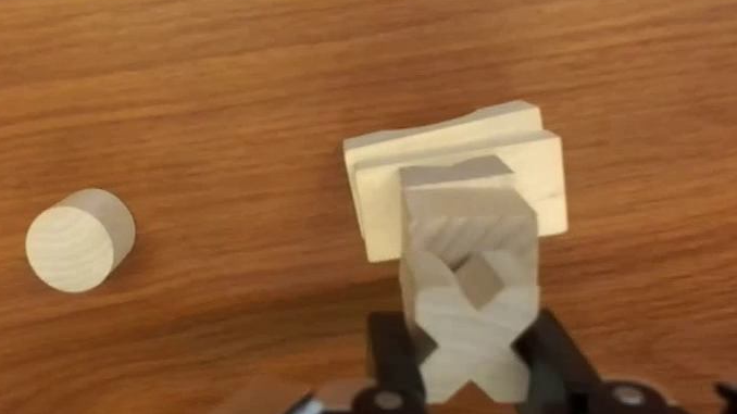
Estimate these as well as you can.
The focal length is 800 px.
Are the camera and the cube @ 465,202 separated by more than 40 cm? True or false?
false
